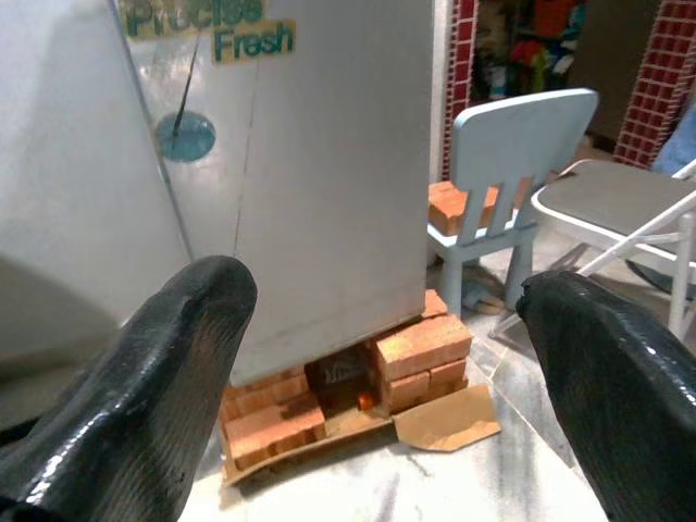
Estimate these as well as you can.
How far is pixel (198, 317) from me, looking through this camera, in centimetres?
The camera is 7.4 cm from pixel (198, 317).
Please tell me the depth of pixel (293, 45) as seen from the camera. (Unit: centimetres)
Roughly 61.1 cm.
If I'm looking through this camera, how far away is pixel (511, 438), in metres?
I'd say 0.953 m.
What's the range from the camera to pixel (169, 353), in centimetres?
6.6 cm from the camera.
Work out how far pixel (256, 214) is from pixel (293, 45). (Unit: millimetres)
Estimated: 258 mm.
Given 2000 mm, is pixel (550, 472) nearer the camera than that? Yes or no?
yes
